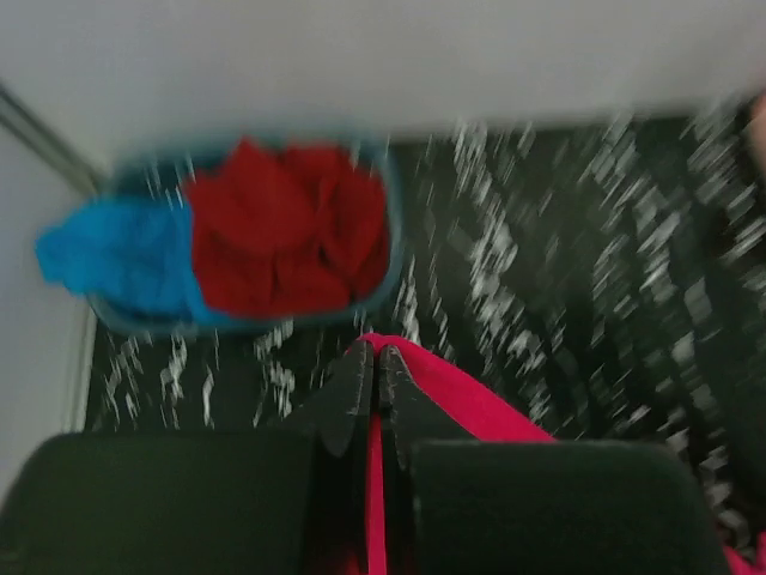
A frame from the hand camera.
In camera coordinates, the red cloth seen at [291, 232] has a depth of 52.5 centimetres.
Horizontally, the red cloth seen at [291, 232] is offset from the gripper to the left.
